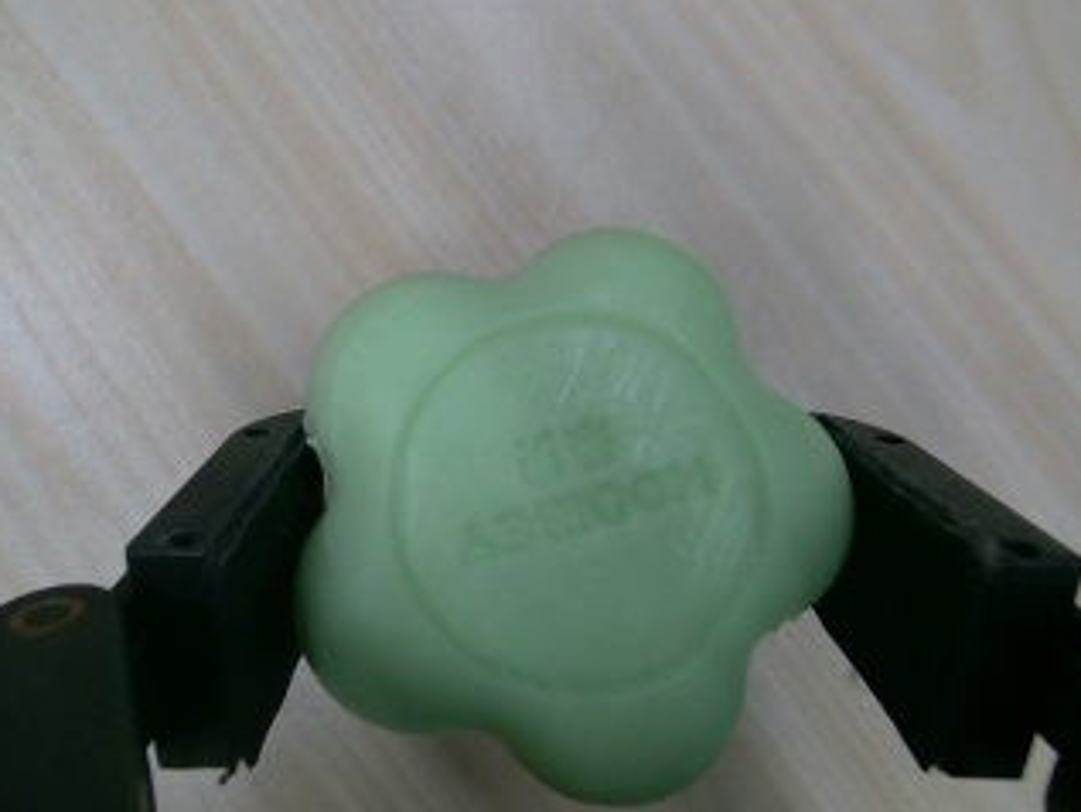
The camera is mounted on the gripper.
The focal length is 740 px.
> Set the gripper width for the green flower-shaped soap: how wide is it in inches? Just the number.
2.2
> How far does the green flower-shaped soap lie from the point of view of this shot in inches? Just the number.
2.7
